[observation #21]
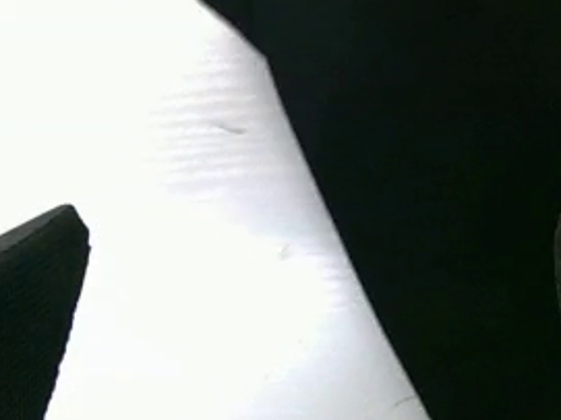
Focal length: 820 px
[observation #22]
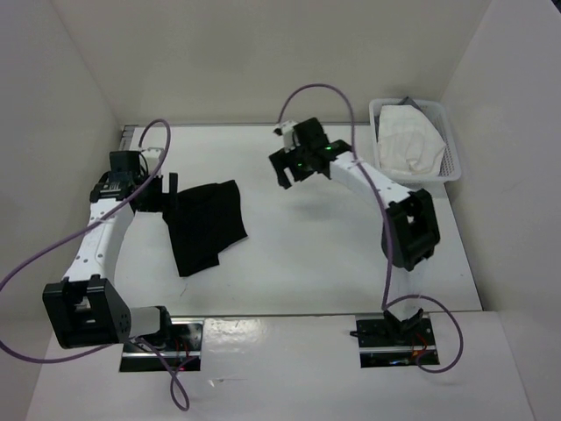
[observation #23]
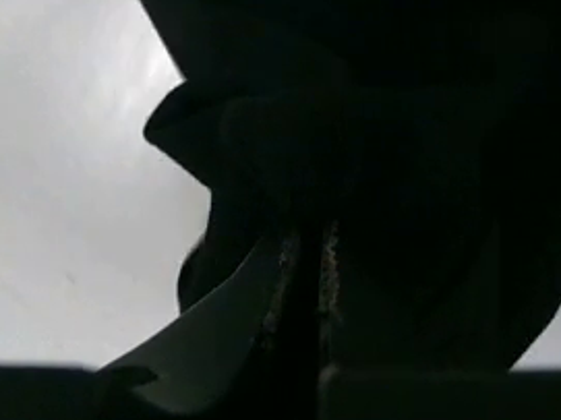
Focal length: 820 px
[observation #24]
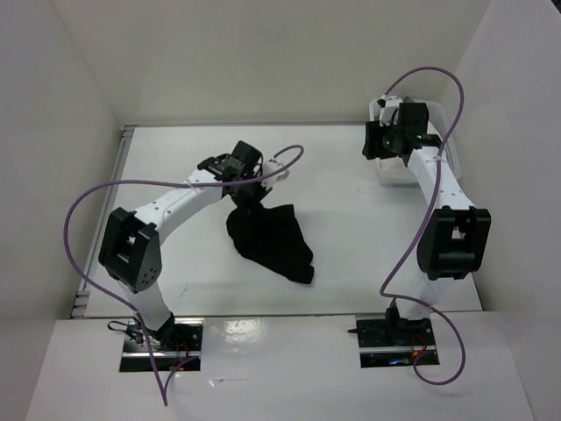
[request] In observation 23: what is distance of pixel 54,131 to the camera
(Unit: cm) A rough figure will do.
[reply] 26
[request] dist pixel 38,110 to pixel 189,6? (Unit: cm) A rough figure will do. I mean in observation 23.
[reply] 6
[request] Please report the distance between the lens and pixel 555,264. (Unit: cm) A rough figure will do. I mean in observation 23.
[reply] 26
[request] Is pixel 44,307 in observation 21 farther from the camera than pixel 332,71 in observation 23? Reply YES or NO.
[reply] NO
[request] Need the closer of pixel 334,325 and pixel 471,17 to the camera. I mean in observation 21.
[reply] pixel 471,17
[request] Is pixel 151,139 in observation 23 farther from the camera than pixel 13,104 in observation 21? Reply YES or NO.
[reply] NO
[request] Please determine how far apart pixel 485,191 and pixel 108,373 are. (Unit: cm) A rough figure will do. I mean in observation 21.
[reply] 16
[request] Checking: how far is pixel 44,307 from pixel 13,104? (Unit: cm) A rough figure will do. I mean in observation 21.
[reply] 18
